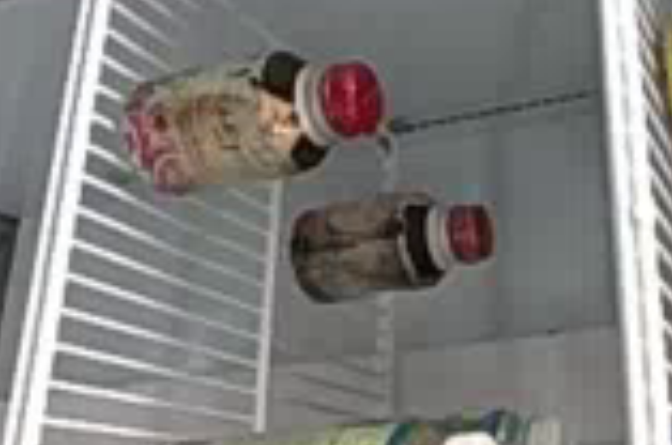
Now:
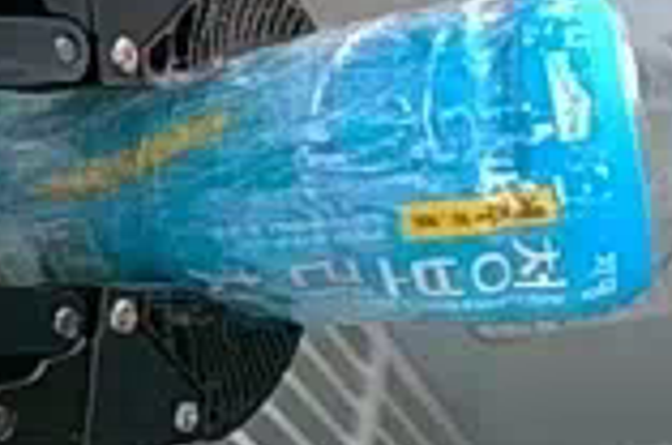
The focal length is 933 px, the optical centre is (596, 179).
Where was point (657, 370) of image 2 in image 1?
out of view
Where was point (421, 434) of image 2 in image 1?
out of view
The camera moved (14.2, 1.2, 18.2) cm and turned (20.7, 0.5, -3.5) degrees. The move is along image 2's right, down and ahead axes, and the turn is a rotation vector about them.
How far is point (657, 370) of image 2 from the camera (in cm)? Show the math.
In image 1: out of view, so can't triangulate
Estimated depth ≈ 45.6 cm
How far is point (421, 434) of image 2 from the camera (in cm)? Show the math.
In image 1: out of view, so can't triangulate
Estimated depth ≈ 44.3 cm
